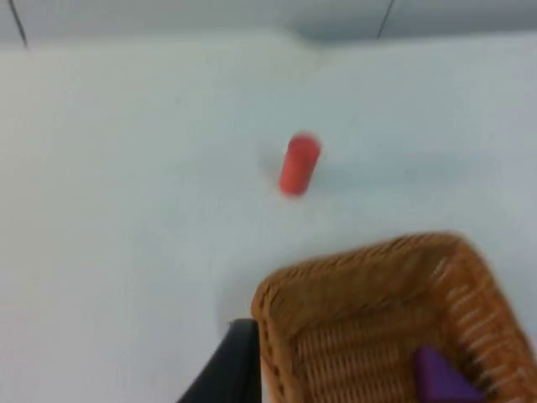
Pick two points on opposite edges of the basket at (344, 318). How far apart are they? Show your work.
Physical size ≈ 20.2 cm
Edges: (254, 318), (513, 318)
Apparent size = 513 − 254 = 259 px
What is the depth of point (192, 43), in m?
0.59
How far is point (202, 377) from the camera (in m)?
0.12
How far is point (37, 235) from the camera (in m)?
0.46
